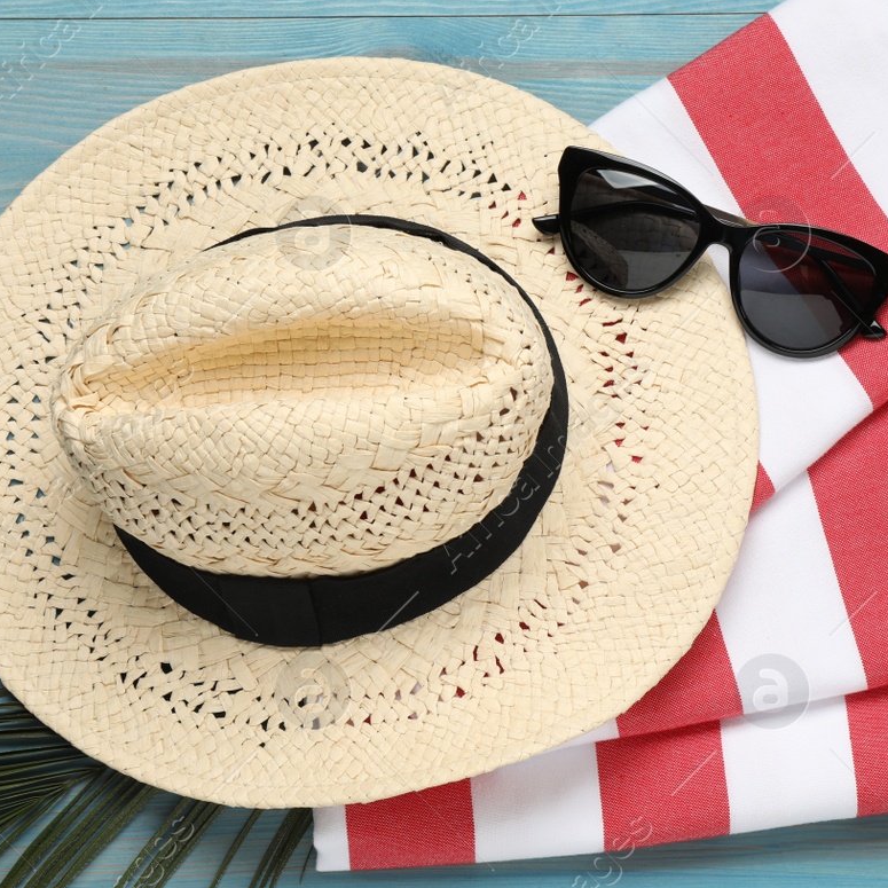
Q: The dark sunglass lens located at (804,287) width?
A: 5.6 cm
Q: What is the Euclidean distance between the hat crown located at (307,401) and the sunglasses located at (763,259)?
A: 21.8 cm
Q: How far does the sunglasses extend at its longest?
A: 14.4 cm
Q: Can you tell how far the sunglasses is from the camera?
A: 56.2 cm
